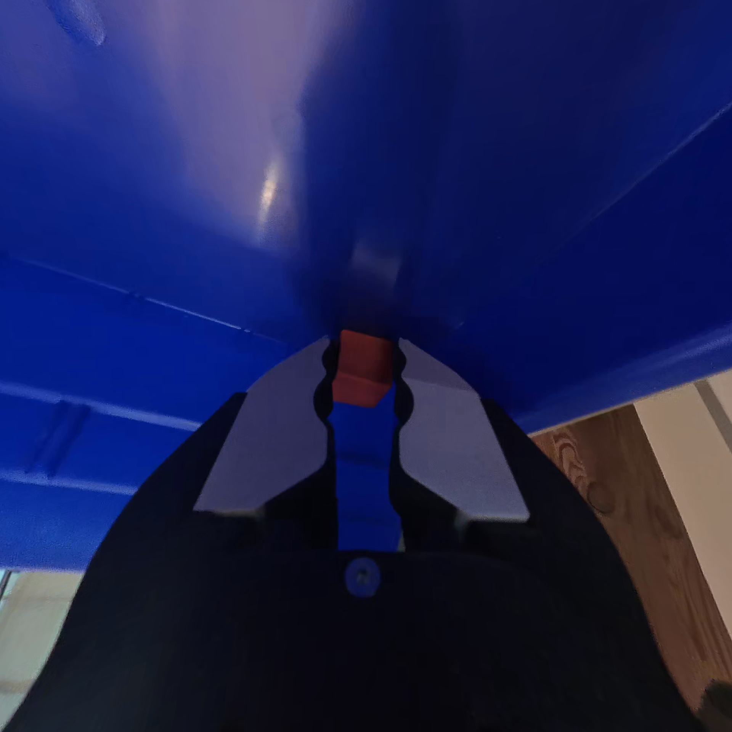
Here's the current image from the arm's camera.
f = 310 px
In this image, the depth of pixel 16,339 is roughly 111 millimetres.
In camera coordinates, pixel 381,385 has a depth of 125 millimetres.
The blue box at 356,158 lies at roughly 83 millimetres from the camera.
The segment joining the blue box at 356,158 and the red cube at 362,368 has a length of 70 millimetres.
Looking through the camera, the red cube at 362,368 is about 123 millimetres away.
